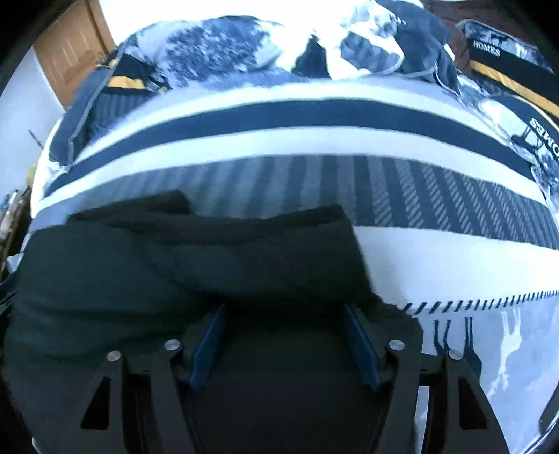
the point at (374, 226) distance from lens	17.5 cm.
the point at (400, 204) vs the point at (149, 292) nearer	The point at (149, 292).
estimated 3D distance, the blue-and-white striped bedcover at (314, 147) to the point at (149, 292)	22.7 cm.
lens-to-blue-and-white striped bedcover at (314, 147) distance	23.6 cm.
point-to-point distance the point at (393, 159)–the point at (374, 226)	10.5 cm.
